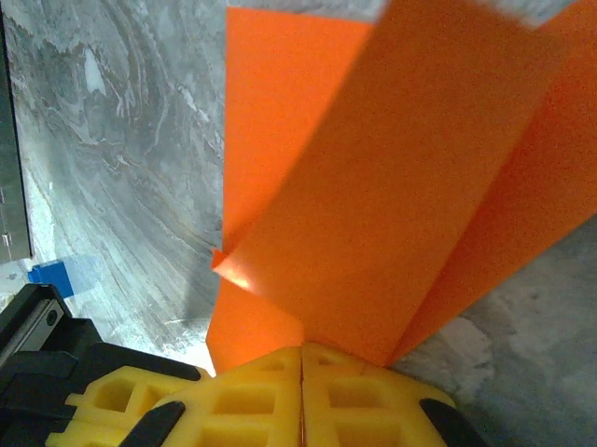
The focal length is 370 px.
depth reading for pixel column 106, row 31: 131 millimeters
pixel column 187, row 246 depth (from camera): 129 millimeters
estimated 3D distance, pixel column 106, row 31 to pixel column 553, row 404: 165 millimeters
